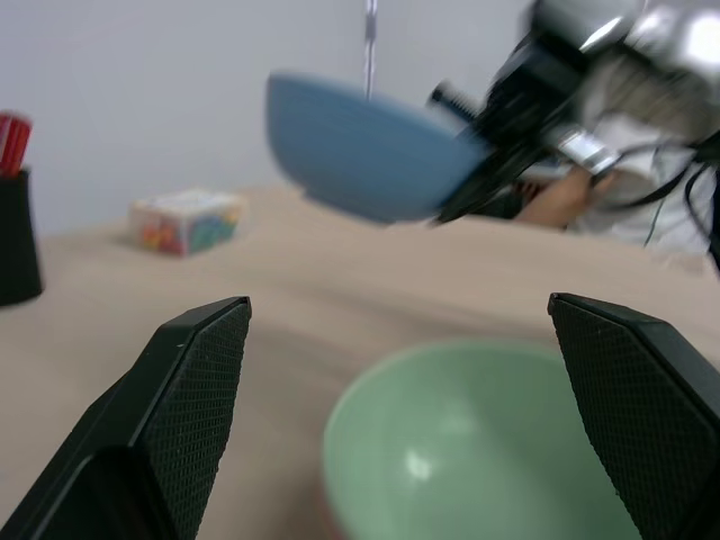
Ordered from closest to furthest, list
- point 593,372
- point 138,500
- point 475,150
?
point 138,500 < point 593,372 < point 475,150

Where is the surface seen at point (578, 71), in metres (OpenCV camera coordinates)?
(0.113, -0.103, 0.225)

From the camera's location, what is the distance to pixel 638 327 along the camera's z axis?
0.073 m

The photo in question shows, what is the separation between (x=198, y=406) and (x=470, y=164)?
0.192m

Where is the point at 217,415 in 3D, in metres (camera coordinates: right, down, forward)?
(-0.025, 0.026, 0.080)

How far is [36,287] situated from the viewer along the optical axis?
445 millimetres

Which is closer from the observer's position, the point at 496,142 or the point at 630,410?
the point at 630,410

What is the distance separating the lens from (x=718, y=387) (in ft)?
0.200

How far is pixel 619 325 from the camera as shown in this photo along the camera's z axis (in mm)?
76

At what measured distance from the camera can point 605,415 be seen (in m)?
0.079

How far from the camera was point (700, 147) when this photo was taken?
287mm

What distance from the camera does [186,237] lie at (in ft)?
1.801

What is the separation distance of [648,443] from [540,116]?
0.202 metres

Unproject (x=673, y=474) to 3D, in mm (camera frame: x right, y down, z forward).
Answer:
(45, 29, 63)

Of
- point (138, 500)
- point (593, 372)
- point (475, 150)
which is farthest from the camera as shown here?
point (475, 150)

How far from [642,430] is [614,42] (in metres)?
0.236

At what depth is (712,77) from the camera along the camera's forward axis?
25.8 cm

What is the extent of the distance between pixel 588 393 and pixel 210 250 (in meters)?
0.553

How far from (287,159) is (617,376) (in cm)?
19.1

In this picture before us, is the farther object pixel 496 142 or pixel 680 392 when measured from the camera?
pixel 496 142

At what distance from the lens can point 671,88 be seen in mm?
265

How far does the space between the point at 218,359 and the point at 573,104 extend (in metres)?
0.227

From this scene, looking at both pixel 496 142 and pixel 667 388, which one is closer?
pixel 667 388
